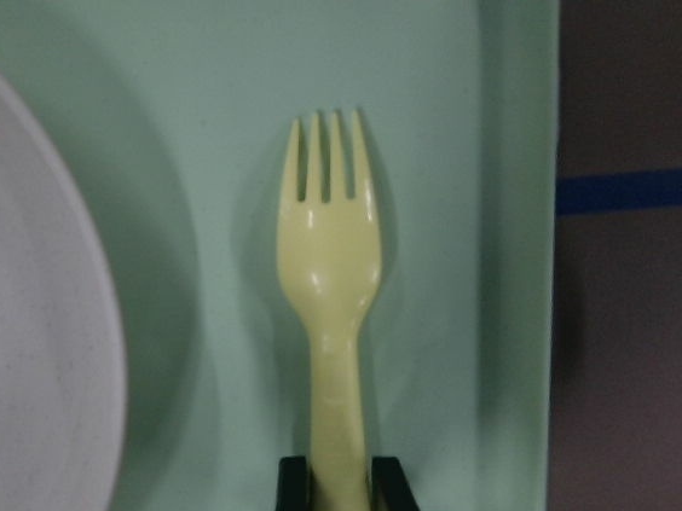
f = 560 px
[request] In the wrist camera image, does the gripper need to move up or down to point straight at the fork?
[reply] Up.
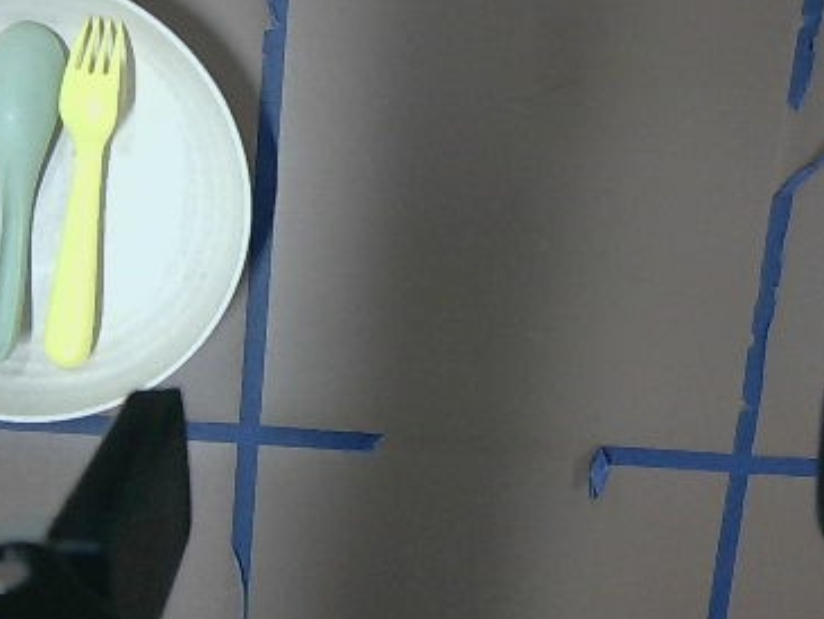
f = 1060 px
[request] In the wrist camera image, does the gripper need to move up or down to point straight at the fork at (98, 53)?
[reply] Up.
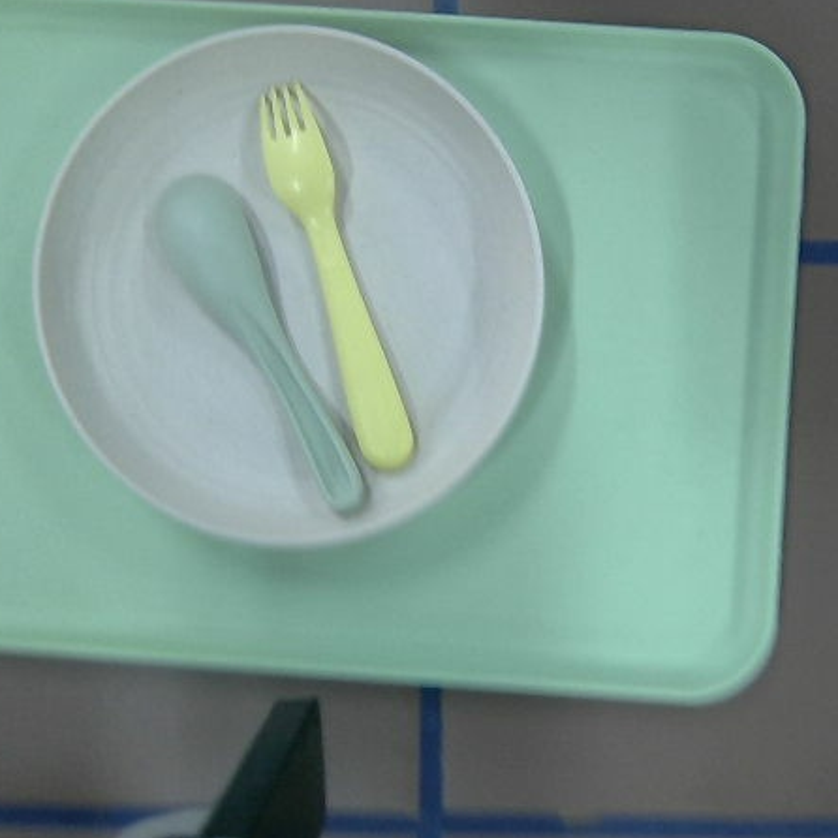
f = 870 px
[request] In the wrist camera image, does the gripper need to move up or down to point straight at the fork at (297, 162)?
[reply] Up.
